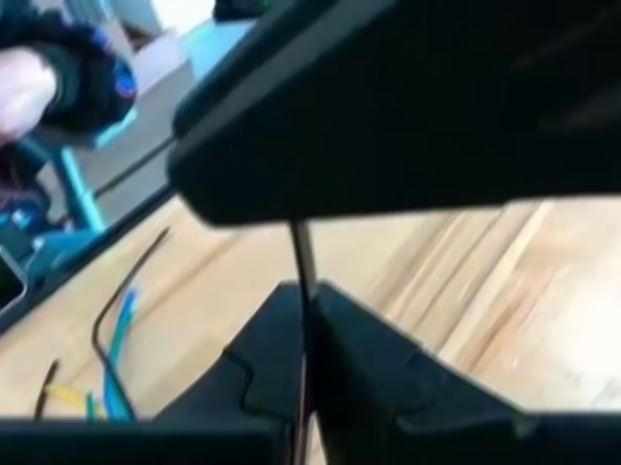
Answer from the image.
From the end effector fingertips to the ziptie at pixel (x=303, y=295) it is 14 mm.
